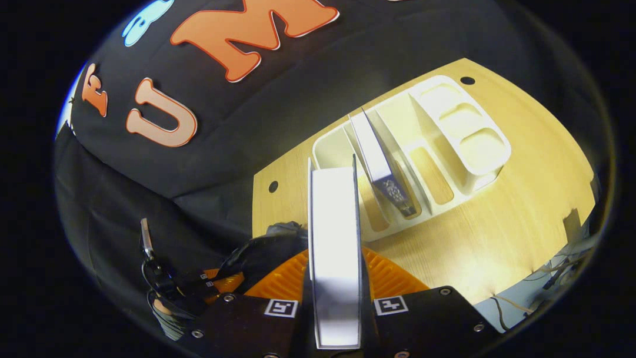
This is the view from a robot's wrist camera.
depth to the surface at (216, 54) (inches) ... 13
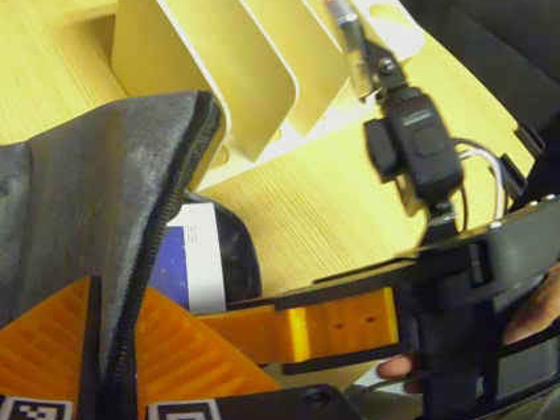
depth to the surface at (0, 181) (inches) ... 12
